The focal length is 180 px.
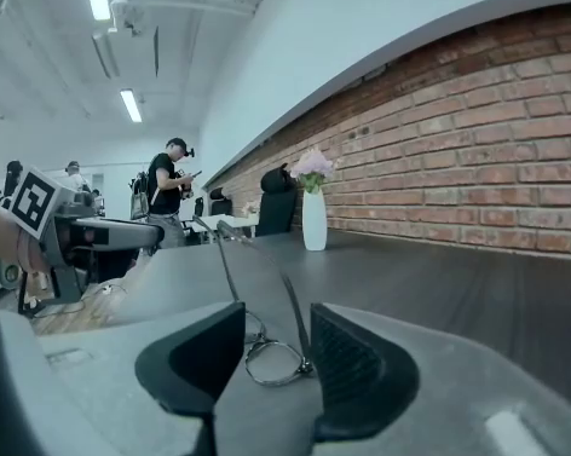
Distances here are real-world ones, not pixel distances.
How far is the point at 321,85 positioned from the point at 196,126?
14.823ft

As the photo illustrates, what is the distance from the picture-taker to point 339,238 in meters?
0.74

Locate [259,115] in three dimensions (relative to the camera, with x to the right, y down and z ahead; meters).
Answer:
(-0.193, -0.855, 1.227)

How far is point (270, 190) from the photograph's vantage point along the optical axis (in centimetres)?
126.5

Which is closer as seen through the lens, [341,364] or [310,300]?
[341,364]

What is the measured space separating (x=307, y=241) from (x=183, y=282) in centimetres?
38.1

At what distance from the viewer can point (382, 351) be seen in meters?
0.06

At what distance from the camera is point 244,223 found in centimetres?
157.7

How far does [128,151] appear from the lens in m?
3.17

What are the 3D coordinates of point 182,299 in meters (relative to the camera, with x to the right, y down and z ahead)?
(-0.185, 0.132, 0.293)

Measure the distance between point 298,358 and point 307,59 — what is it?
1147mm

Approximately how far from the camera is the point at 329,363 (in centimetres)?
8.8

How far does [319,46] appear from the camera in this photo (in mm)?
631

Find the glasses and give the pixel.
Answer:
(299,365)

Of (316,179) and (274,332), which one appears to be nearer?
(274,332)

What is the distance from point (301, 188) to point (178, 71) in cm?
303.3

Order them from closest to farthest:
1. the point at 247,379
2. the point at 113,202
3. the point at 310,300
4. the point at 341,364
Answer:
the point at 341,364 < the point at 247,379 < the point at 310,300 < the point at 113,202

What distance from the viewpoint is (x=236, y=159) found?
1.96m
